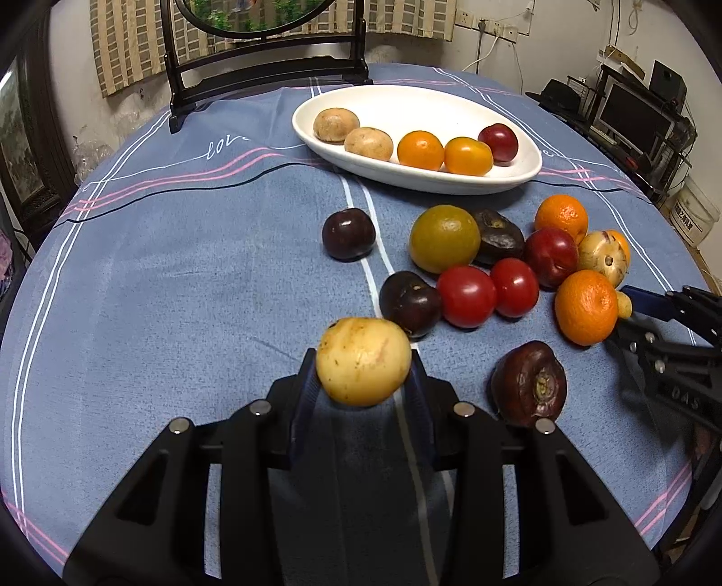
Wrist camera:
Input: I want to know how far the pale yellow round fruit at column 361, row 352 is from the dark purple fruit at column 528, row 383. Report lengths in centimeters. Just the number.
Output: 7.5
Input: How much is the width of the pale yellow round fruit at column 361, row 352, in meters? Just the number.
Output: 0.036
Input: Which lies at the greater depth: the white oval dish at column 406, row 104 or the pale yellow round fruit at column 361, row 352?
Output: white oval dish
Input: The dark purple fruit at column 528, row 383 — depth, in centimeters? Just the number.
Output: 10.0
